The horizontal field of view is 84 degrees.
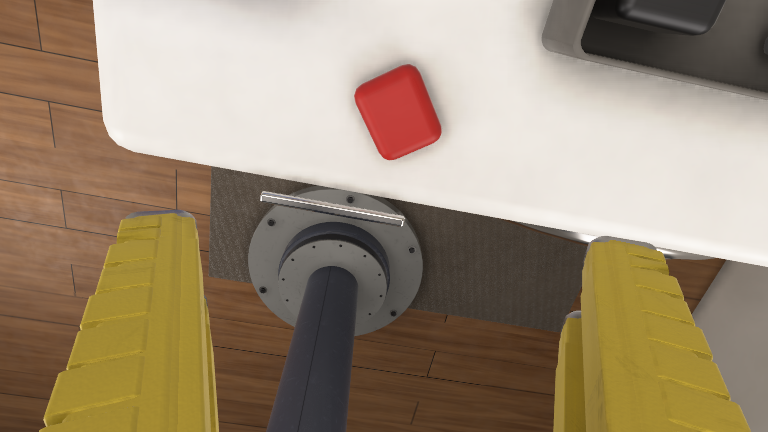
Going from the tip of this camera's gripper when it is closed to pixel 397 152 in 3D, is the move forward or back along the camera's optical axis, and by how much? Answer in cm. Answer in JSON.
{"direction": "forward", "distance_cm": 16.6}

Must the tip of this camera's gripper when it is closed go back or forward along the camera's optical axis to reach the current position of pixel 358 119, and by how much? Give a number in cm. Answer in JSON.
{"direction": "forward", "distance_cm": 17.5}

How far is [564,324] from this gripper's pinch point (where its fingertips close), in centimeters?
6.4

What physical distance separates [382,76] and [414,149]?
0.056 m

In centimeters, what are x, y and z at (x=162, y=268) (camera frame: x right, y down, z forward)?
(-5.3, 1.3, 10.3)

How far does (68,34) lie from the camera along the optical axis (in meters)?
1.076

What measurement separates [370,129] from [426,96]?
0.045 m

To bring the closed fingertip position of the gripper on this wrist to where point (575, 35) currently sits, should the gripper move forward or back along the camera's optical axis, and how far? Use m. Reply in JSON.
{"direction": "forward", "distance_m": 0.096}

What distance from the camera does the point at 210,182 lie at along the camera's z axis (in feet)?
4.102

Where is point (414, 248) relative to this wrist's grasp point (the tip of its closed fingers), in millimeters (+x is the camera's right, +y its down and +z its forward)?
(90, 77, 1148)

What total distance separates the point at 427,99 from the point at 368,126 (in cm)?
4.6

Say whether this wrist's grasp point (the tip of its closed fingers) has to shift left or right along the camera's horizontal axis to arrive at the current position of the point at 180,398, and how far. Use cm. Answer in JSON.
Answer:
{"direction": "left", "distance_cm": 3.6}

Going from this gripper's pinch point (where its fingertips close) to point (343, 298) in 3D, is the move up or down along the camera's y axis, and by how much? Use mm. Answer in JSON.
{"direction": "down", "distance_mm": 191}

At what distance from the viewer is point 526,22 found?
29.2 centimetres

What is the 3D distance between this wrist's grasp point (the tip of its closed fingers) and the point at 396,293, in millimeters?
1244

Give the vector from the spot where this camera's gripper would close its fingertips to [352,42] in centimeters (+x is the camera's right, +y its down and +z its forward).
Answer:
(-2.4, -14.1, 15.2)

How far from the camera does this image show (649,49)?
294 millimetres

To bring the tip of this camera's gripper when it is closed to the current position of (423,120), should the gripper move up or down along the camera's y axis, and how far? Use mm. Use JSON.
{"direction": "up", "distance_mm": 88}

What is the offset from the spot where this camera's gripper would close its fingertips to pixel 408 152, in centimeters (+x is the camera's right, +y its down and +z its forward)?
(1.6, -6.8, 16.9)

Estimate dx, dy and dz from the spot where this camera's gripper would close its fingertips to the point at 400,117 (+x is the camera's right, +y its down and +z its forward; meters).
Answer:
(0.009, -0.090, 0.154)
